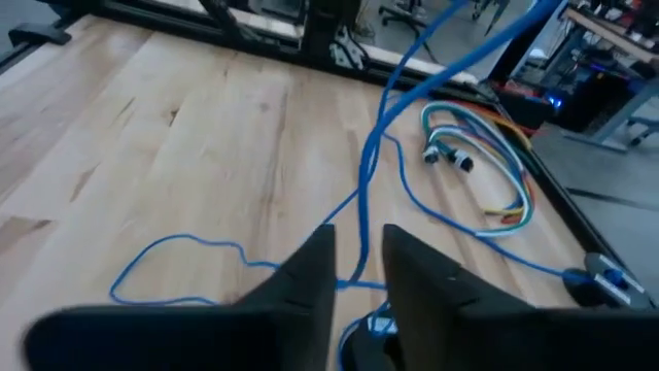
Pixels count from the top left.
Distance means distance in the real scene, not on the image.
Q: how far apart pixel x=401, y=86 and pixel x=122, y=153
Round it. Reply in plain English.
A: Best guess: 47 cm.
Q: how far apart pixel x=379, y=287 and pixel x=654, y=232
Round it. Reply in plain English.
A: Best guess: 259 cm.
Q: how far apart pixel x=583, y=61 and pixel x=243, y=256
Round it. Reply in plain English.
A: Best guess: 340 cm.
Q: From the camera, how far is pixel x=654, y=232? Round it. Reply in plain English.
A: About 201 cm from the camera.
